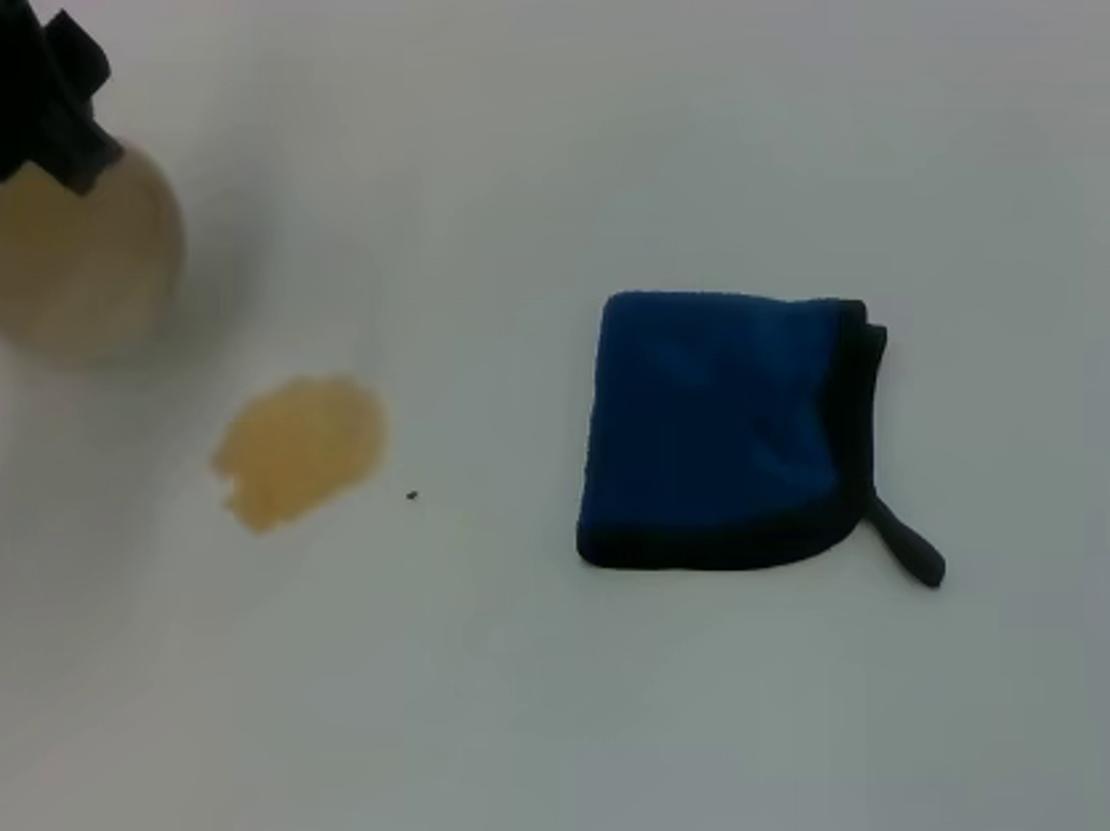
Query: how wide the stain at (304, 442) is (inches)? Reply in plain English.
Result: The estimated width of the stain at (304, 442) is 2.4 in.
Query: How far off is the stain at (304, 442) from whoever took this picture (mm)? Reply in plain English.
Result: The stain at (304, 442) sits 610 mm from the camera.
